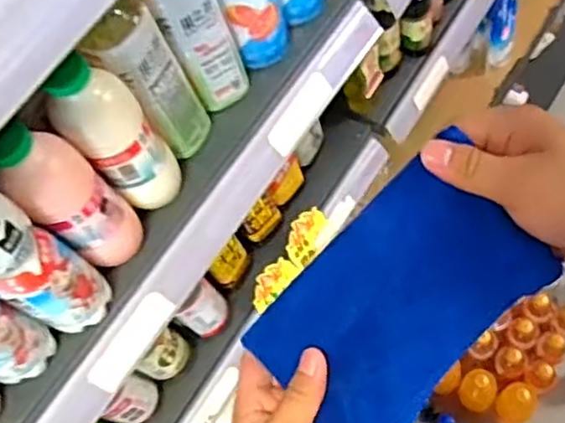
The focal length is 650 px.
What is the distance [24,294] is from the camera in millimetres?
546

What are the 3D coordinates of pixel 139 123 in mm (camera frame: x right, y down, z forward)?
(-112, -70, 585)

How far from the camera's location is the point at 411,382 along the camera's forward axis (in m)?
0.37

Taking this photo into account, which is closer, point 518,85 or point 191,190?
point 191,190

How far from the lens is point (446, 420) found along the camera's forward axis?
1.20 m

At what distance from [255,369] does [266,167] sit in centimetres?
30.6

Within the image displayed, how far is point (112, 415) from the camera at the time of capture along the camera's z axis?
0.79 metres

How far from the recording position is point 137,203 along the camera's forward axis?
63.5 centimetres

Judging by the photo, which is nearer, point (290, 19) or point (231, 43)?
point (231, 43)

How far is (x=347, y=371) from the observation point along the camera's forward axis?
376mm

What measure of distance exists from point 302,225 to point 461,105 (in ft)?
1.90

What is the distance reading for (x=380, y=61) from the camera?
95.3 cm

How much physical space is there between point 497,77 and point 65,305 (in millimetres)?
1011

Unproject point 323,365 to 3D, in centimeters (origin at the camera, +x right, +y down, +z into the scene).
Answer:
(2.6, 9.3, 38.2)

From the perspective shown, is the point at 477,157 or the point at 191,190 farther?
the point at 191,190

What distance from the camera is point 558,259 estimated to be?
36.9cm

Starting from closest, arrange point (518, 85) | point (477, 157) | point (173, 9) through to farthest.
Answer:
point (477, 157) < point (173, 9) < point (518, 85)

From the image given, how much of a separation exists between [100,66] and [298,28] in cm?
26.2

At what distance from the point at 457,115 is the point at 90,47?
906 mm

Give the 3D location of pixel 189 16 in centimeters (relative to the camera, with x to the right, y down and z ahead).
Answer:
(-7.2, -16.4, 60.5)

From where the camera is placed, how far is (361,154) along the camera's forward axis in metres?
0.97

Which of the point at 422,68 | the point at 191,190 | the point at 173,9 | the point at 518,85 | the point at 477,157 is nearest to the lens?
the point at 477,157

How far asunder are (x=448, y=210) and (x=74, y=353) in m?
0.40
